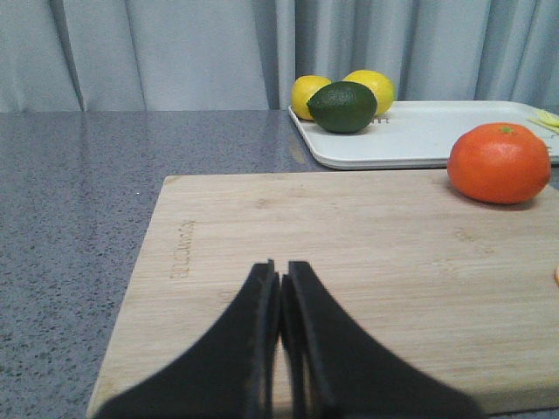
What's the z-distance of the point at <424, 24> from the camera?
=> about 69.8 centimeters
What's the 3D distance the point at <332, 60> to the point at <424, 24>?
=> about 16.1 centimeters
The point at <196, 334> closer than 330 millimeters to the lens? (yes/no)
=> yes
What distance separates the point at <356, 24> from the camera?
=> about 70.1 centimeters
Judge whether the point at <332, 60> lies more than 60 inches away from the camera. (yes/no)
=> no
